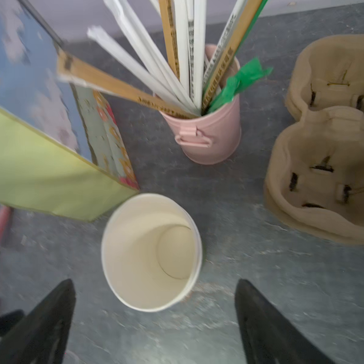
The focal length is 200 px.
Relative to the jaws, the side-to-side position of the pulp cup carrier at <342, 142> is 0.189 m right.
Along the tool axis, the pulp cup carrier at <342, 142> sits beyond the tool tip by 0.131 m.
For pointing at the pulp cup carrier at <342, 142>, the required shift in the wrist image is up.
